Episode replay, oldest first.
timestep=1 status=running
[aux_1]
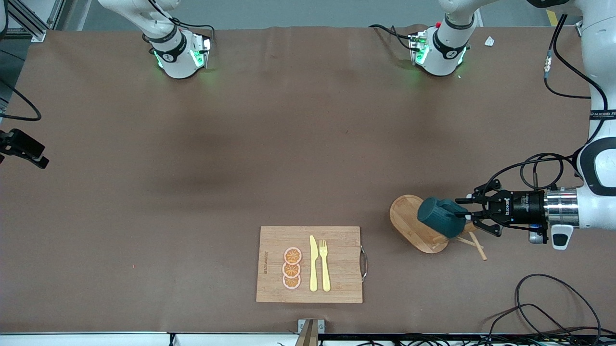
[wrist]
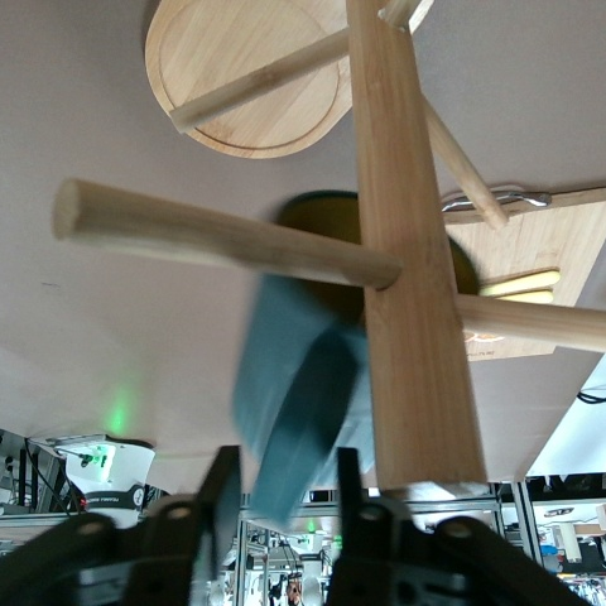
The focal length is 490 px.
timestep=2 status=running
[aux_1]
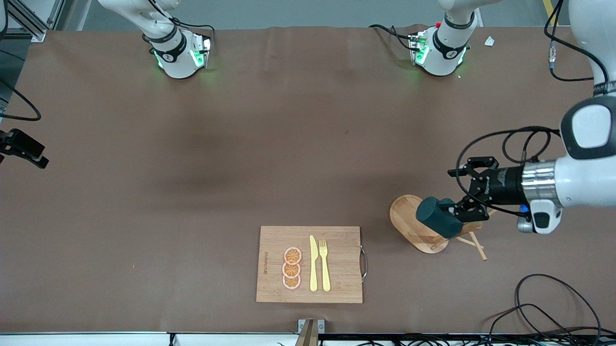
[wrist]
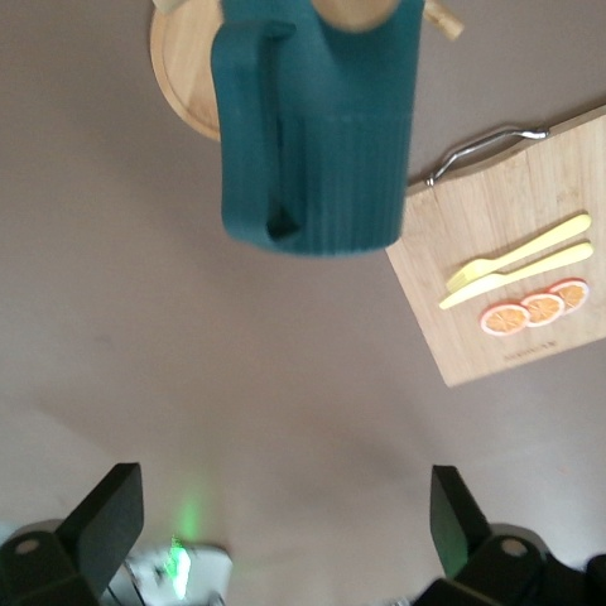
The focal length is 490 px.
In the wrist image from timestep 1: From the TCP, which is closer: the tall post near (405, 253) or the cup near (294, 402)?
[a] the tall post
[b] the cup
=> [b]
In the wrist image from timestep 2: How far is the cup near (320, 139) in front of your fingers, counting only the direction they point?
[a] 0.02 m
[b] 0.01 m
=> [a]
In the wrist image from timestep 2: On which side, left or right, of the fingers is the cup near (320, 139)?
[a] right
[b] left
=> [a]
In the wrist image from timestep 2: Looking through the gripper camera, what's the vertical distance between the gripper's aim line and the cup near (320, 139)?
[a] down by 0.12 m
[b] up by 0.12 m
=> [b]
